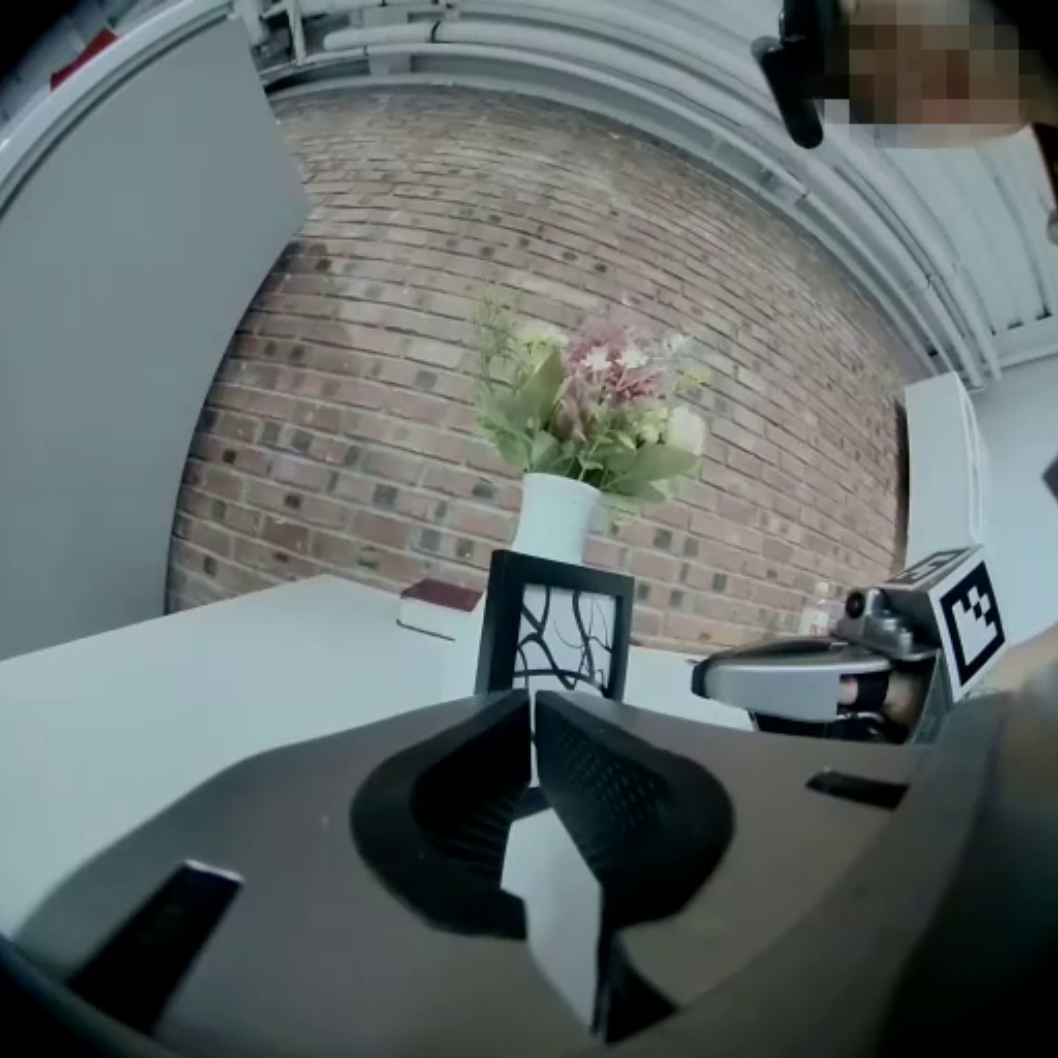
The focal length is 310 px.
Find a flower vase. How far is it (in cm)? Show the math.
Position in the image: (558, 519)
Edges: (521, 511), (594, 525)
Size in the image = √((594 − 521)² + (525 − 511)²) = 74 px
Physical size ≈ 5.0 cm
Depth = focal length × physical size ÷ size in the image = 310 × 5.0 ÷ 74 = 20.9 cm
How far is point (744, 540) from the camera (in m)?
0.678
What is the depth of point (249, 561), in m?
0.489
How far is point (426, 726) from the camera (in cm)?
7.4
